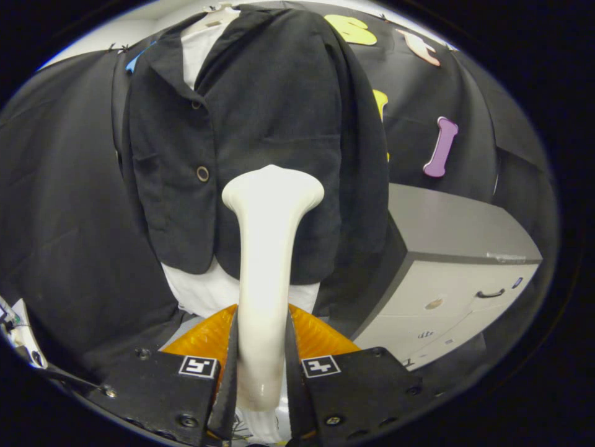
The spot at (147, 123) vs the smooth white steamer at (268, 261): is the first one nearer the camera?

No.

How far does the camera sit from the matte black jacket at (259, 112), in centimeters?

21.2 cm.

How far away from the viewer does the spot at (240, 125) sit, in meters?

0.222 m.

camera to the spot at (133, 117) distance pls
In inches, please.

8.5 in.

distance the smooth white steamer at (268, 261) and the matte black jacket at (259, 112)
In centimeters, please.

21.0 cm.

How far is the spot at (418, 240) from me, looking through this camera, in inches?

9.3 in.

